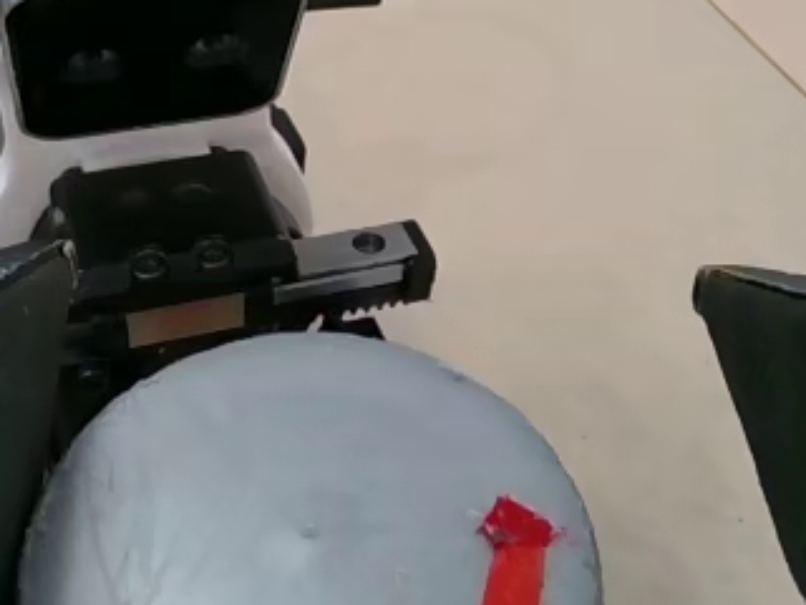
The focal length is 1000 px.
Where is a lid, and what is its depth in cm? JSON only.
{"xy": [306, 543], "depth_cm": 7.4}
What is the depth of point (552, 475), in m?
0.080
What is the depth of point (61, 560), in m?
0.077
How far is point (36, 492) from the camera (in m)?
0.083
